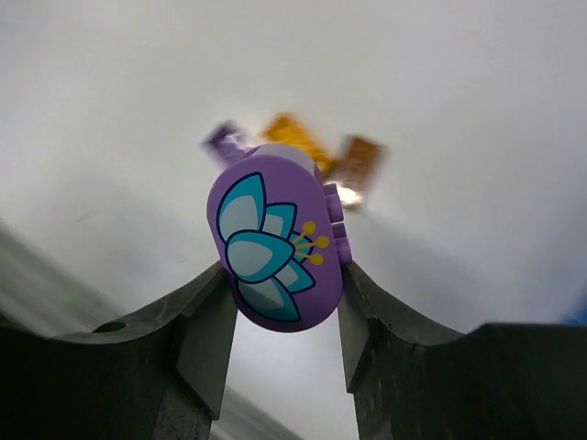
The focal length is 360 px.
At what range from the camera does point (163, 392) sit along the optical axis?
0.229 ft

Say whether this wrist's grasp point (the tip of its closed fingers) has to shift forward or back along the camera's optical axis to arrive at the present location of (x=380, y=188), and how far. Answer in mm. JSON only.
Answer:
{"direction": "forward", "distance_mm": 168}

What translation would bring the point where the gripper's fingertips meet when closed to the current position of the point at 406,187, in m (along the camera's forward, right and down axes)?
(0.163, 0.097, -0.045)

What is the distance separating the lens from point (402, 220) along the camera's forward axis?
1.027 ft

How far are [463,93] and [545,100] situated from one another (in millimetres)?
63

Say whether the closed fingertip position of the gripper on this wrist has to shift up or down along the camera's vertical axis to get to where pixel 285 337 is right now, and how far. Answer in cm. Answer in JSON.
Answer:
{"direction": "down", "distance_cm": 9.3}

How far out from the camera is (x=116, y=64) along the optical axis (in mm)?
379

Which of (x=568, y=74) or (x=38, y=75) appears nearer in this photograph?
(x=568, y=74)

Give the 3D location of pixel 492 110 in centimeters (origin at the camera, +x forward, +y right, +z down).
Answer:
(29.8, 16.0, -9.0)

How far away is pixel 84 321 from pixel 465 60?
1.494 feet

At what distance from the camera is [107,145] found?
0.380 meters

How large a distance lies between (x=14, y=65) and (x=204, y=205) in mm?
291

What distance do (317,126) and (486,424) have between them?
12.31 inches

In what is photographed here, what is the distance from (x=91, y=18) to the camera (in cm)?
38.7

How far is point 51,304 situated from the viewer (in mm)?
395

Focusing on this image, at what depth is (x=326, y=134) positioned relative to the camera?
32.8 centimetres

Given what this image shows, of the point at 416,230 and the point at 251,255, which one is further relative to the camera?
the point at 416,230

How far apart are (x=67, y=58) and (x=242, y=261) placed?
0.412m

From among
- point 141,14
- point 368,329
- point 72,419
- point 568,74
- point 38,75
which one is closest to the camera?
point 72,419

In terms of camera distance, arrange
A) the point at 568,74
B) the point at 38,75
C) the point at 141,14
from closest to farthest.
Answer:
the point at 568,74 < the point at 141,14 < the point at 38,75

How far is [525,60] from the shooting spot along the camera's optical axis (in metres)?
0.294

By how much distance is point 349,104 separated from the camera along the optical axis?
32.4cm

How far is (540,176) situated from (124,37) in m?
0.423

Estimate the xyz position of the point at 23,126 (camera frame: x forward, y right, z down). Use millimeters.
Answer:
(406, -317, -103)

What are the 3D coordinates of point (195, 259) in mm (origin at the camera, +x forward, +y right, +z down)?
(356, -105, 42)

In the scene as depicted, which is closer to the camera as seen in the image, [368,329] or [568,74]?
[368,329]

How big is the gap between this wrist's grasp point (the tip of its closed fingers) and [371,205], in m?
0.185
